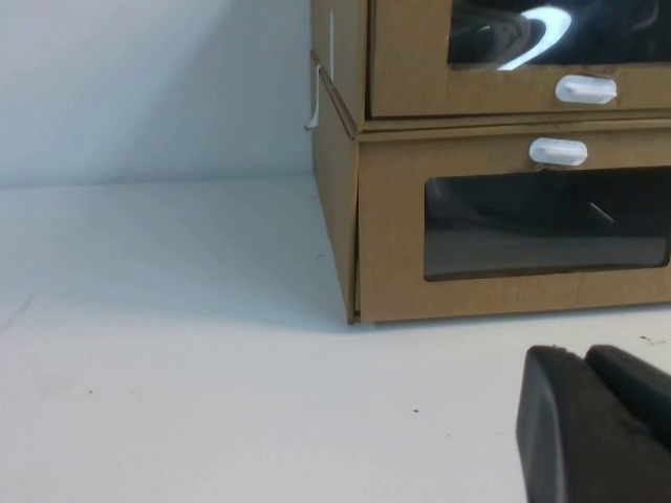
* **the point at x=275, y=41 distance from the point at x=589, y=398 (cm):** 64.7
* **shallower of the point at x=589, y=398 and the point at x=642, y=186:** point at x=589, y=398
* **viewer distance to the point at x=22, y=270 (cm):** 56.3
